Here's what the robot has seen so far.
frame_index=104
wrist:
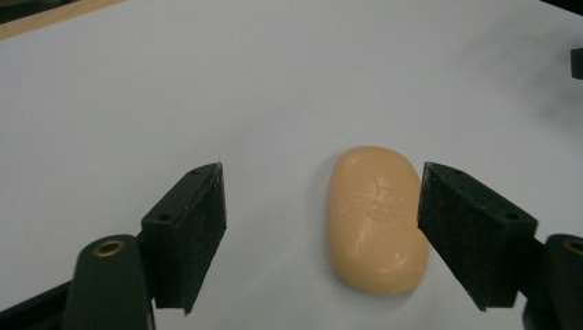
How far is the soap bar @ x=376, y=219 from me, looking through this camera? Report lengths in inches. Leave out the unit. 6.5
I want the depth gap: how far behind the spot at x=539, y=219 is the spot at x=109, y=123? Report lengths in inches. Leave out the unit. 1.5
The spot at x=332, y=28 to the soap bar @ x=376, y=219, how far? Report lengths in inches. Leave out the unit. 8.9
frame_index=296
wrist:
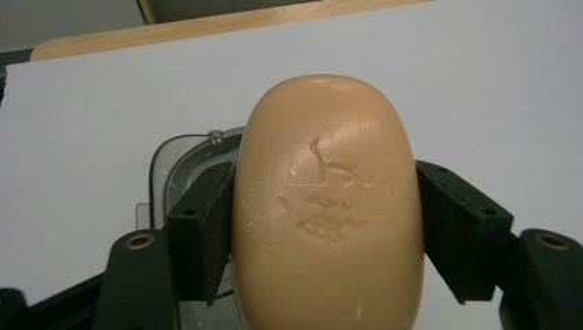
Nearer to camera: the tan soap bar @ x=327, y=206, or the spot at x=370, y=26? tan soap bar @ x=327, y=206
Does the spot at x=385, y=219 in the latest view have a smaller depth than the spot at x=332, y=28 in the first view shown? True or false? True.
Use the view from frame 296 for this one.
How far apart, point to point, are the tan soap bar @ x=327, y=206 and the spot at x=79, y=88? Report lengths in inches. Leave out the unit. 12.0
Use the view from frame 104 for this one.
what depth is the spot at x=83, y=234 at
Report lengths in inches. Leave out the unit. 7.1
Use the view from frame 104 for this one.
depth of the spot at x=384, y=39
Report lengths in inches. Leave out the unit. 11.9
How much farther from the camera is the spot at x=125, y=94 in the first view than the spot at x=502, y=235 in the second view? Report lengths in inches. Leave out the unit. 7.2
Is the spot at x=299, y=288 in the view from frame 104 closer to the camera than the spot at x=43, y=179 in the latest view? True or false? True.
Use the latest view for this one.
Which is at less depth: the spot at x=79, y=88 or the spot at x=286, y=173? spot at x=286, y=173
